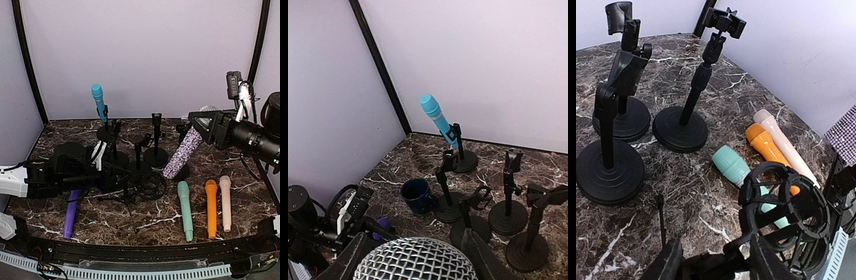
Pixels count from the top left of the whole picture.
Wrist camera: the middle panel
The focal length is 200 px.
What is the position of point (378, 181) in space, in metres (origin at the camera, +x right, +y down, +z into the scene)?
(-0.204, 0.171, 0.802)

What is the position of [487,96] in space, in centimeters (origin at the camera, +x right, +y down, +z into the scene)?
(21.9, -15.8, 69.8)

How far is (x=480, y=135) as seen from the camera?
0.828m

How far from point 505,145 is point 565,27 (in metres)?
0.486

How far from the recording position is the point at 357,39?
79.1 centimetres

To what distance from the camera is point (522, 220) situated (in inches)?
18.14

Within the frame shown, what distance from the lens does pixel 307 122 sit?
0.668 m

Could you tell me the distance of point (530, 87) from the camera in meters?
0.578

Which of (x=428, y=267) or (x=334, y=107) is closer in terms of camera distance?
(x=428, y=267)

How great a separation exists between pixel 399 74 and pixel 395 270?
35.78 inches

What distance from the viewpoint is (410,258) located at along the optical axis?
0.211ft

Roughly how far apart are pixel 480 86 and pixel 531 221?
1.675 ft

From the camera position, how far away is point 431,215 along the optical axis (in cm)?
58.8

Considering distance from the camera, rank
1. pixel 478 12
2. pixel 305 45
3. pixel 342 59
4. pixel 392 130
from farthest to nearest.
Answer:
pixel 392 130 → pixel 342 59 → pixel 305 45 → pixel 478 12

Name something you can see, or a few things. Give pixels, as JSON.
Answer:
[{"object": "dark blue mug", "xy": [417, 194]}]

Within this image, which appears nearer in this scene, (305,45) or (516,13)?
(516,13)

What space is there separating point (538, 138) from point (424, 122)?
0.541 meters

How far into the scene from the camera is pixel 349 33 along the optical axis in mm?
752
